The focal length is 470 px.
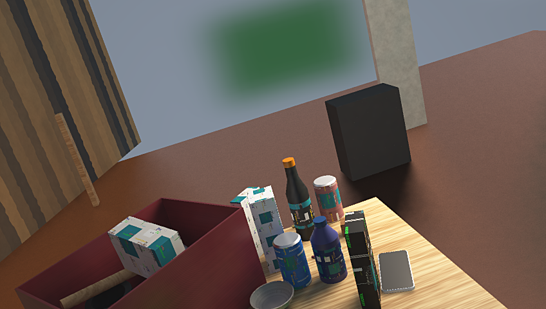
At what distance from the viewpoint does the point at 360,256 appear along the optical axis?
91.9cm

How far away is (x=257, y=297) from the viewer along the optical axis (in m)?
1.08

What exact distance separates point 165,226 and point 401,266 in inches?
23.99

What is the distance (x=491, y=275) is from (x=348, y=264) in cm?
123.5

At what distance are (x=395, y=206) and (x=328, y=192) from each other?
5.418 ft

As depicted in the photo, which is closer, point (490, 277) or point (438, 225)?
point (490, 277)

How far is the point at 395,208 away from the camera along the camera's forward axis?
9.239 feet

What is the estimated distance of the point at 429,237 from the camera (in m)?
2.45

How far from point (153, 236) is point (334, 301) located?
16.08 inches

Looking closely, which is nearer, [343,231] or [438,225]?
[343,231]

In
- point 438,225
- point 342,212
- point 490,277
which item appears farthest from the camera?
point 438,225

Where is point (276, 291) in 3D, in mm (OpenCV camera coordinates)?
(8, 317, 1093)

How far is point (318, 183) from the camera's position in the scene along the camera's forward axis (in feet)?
4.32

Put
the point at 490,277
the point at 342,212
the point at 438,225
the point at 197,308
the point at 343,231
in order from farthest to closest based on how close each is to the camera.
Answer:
the point at 438,225, the point at 490,277, the point at 342,212, the point at 343,231, the point at 197,308

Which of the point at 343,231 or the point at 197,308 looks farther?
the point at 343,231

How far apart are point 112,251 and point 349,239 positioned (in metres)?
0.58

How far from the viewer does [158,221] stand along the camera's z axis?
1243 mm

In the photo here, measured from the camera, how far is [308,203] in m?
1.26

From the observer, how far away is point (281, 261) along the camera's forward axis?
1.07m

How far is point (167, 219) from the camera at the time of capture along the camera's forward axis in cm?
126.3

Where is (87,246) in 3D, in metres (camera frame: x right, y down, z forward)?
(-0.428, 0.213, 1.093)

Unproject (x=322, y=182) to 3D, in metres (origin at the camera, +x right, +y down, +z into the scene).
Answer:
(0.138, 0.078, 1.313)

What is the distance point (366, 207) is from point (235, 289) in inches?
19.77
